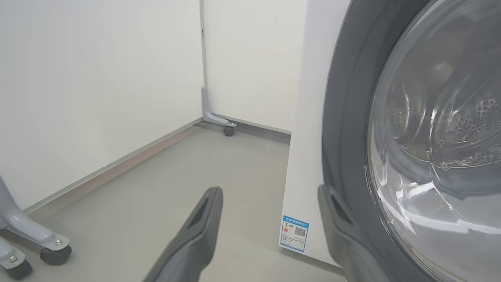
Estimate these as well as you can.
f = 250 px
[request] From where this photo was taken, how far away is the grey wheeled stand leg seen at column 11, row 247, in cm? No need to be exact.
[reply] The grey wheeled stand leg seen at column 11, row 247 sits about 51 cm away.
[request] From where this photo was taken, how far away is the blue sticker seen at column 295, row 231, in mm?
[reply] I'd estimate 565 mm.
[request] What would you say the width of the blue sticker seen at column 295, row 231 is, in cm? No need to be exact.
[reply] Roughly 6 cm.
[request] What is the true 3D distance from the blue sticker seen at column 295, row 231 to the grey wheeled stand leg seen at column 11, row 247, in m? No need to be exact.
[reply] Estimated: 0.63 m.
